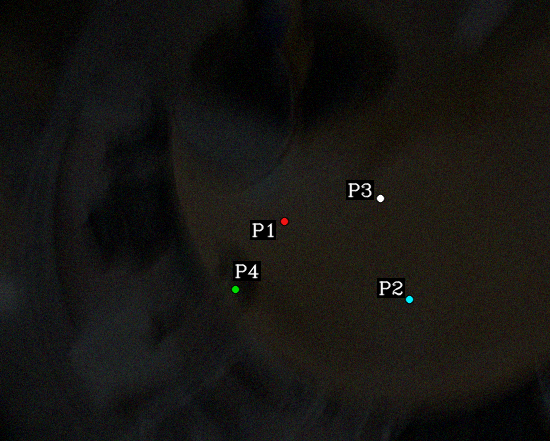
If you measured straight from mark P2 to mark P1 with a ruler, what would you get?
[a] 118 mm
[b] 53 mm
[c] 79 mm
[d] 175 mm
[d] 175 mm

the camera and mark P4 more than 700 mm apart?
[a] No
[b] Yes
[a] No

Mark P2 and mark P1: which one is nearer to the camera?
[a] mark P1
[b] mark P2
[b] mark P2

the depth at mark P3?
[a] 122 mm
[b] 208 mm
[a] 122 mm

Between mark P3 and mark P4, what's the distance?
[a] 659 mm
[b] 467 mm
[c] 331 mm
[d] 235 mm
[c] 331 mm

